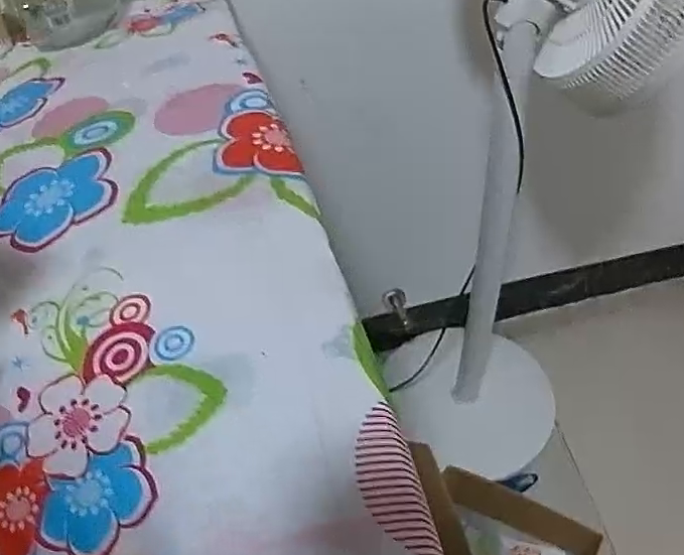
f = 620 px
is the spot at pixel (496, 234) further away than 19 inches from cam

Yes.

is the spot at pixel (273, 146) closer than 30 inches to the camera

Yes.

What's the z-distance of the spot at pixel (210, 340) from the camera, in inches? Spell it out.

Nine inches.

